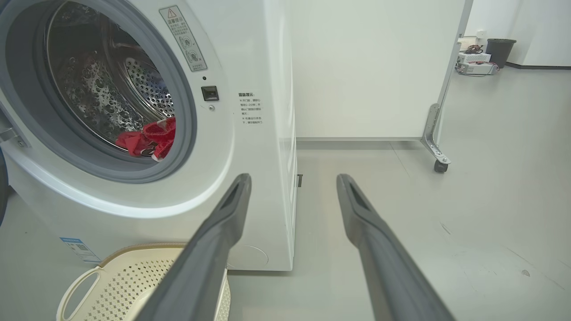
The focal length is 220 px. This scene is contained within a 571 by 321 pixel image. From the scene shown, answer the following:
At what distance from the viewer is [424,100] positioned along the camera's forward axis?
0.822 metres

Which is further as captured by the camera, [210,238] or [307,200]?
[307,200]

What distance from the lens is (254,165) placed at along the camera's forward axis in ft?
1.113

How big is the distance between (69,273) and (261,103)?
0.716 m

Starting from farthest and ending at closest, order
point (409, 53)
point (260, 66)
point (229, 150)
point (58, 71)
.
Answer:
point (409, 53) > point (58, 71) > point (229, 150) > point (260, 66)

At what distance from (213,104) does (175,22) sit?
10.5 centimetres

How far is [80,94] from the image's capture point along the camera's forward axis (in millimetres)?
465

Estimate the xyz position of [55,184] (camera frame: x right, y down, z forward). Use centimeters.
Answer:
(-43.9, 4.8, 40.1)

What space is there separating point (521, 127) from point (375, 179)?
930 mm

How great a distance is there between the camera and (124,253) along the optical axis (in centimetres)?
44.9

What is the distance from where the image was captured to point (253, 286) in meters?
0.505

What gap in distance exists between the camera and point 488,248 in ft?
1.779

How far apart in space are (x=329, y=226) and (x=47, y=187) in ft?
2.116

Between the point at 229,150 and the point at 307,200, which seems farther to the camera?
the point at 307,200

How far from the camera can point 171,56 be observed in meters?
0.274

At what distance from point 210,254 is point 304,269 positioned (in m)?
0.532

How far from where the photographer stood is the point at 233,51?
251mm

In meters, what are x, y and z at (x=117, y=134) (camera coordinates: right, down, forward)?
(-0.372, -0.056, 0.479)

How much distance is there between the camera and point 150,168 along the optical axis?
37.7 centimetres

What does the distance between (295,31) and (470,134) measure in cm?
95.7

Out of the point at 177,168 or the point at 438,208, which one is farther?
the point at 438,208

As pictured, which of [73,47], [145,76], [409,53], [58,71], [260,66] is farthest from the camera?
[409,53]

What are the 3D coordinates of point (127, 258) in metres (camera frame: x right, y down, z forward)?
(-0.332, 0.210, 0.455)
